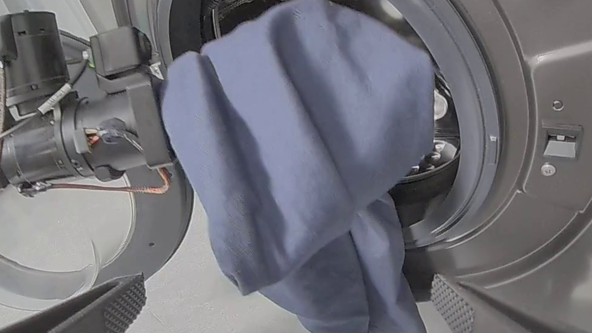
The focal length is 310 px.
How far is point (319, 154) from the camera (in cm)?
15.0
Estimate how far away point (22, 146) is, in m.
0.18
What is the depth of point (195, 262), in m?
0.79
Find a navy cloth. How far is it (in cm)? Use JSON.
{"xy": [295, 122], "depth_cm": 15.1}
